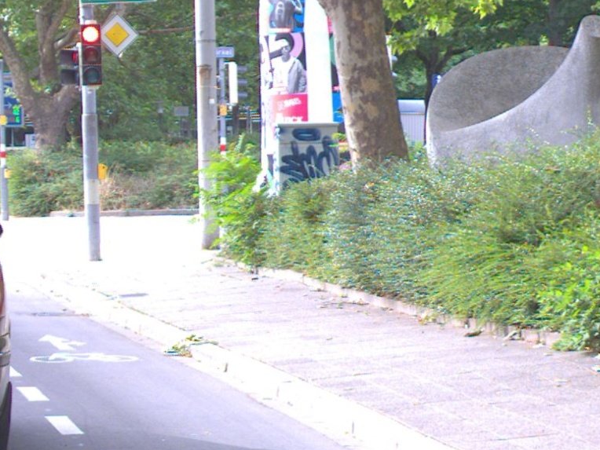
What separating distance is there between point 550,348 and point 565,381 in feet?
6.56

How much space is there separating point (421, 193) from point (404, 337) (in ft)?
6.98

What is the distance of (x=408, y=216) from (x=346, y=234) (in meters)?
2.03

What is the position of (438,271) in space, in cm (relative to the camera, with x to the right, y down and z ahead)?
(107, 36, 2080)

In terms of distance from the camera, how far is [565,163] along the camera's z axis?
2025 cm

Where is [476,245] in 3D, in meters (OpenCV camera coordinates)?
(1.27, 0.15, 19.33)

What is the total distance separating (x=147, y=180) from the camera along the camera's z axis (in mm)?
58719

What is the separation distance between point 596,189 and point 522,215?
1.91 ft

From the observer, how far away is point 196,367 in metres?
19.0

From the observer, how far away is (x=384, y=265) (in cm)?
2353

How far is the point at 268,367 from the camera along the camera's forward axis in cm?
1790

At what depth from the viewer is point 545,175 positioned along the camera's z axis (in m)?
20.2

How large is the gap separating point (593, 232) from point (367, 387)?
2.90 m

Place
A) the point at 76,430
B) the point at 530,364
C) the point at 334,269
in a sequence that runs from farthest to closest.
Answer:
the point at 334,269 > the point at 530,364 > the point at 76,430

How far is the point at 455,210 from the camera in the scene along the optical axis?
20995 millimetres

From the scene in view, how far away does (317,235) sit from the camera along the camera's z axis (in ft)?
86.9

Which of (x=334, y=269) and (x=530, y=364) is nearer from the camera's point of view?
(x=530, y=364)

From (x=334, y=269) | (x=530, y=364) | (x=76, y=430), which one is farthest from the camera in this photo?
(x=334, y=269)

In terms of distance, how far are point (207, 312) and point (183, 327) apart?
5.97 feet

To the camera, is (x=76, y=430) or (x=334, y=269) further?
(x=334, y=269)

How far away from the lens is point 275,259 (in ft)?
96.3

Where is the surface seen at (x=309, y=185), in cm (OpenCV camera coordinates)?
(12, -47, 3246)
